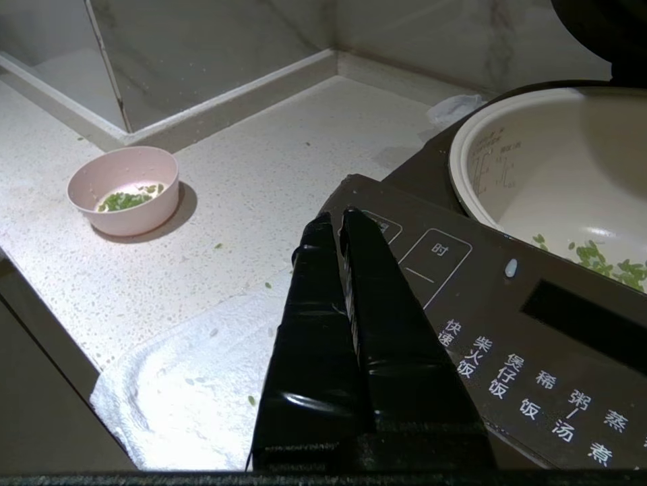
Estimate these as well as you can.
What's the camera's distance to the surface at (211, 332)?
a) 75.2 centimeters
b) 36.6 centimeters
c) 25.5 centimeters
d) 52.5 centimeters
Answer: b
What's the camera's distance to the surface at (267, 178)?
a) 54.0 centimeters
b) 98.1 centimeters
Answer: a
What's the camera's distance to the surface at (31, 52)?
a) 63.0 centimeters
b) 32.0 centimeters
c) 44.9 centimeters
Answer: a
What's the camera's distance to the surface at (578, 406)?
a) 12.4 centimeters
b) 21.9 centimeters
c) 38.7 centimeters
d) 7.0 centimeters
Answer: a
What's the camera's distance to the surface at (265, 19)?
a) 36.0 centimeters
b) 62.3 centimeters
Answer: b
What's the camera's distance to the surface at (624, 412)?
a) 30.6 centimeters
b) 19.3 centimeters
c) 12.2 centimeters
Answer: c
